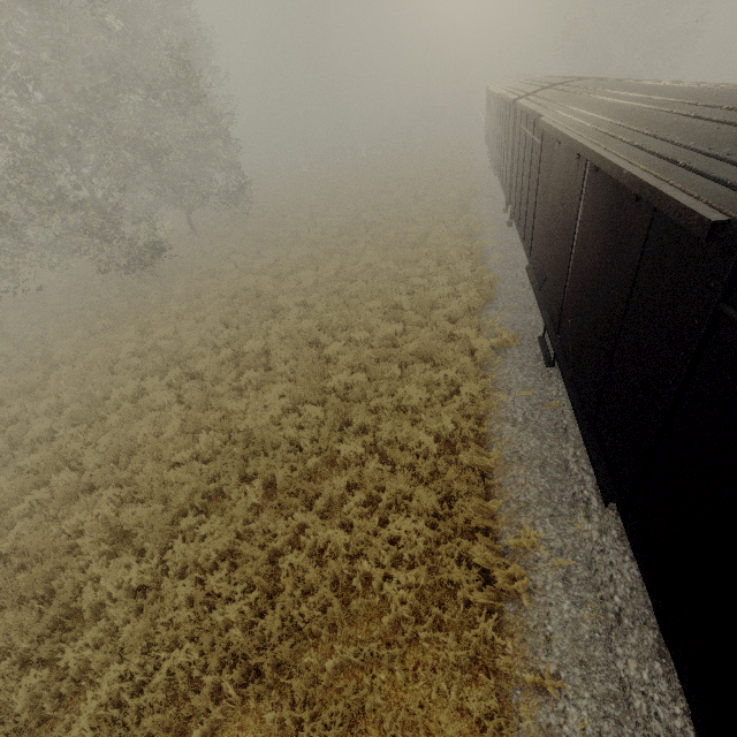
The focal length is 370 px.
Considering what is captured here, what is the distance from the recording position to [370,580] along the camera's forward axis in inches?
248

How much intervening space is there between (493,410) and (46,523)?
10.1m

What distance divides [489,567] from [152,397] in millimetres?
10104

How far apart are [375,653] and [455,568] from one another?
66.4 inches

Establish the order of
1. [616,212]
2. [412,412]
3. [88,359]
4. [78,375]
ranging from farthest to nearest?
[88,359]
[78,375]
[412,412]
[616,212]

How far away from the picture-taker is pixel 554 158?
766 centimetres

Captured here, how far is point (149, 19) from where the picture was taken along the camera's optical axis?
19156mm

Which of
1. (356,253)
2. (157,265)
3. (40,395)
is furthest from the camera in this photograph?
(157,265)

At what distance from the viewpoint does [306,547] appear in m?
6.65

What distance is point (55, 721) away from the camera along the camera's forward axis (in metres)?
5.45

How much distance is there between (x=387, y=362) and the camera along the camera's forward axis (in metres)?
10.6

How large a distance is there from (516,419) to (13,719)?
9.63 metres

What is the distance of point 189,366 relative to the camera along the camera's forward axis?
38.8 ft

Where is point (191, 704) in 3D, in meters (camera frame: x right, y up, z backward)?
(-2.43, -4.62, -5.07)

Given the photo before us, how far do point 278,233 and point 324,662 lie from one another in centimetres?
2153

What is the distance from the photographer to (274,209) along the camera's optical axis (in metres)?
27.4

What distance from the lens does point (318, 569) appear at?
245 inches

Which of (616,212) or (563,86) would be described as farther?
(563,86)

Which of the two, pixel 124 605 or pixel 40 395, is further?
pixel 40 395

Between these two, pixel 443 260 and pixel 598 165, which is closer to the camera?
pixel 598 165
